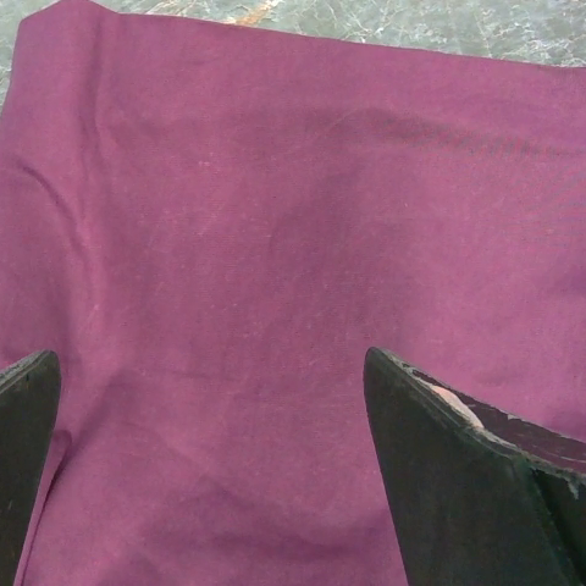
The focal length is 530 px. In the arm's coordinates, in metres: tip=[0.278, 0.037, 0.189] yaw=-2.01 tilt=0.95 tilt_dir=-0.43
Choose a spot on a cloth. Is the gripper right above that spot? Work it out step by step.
Cloth: pixel (300, 220)
Where the gripper would land: (217, 347)
Gap right in the picture ≈ 0.043 m
Gap up in the picture ≈ 0.063 m
Picture right, in the arm's axes = (cos(yaw), sin(yaw)) = (cos(-2.01), sin(-2.01)) = (-0.425, -0.905)
Picture up, in the arm's axes = (-sin(yaw), cos(yaw)) = (0.905, -0.425)
Move = gap right · picture right + gap up · picture up = 0.043 · (-0.425, -0.905) + 0.063 · (0.905, -0.425) = (0.039, -0.066) m
Goal = tip + move = (0.278, 0.037) + (0.039, -0.066) = (0.317, -0.029) m
Distance to move = √(0.039² + (-0.066)²) = 0.077 m
Lined up (within 0.02 m)? 0.077 ≥ 0.02, so no
